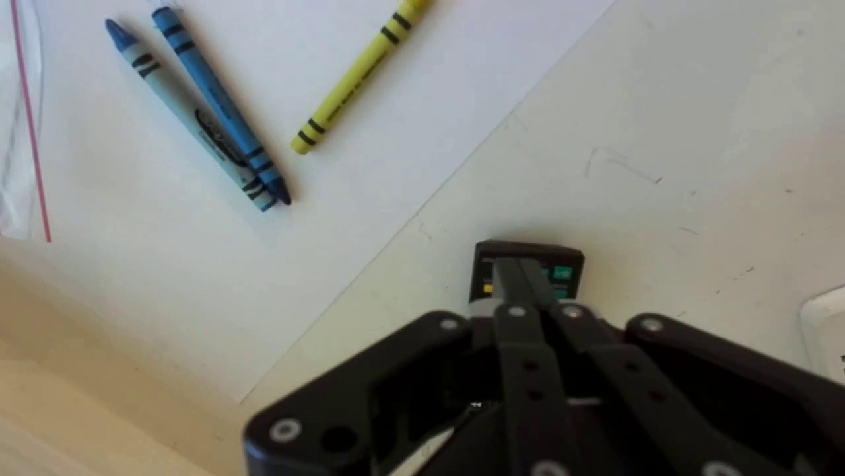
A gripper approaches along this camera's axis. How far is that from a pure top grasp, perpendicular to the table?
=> 24 deg
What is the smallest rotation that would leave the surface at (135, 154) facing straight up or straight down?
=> 1 deg
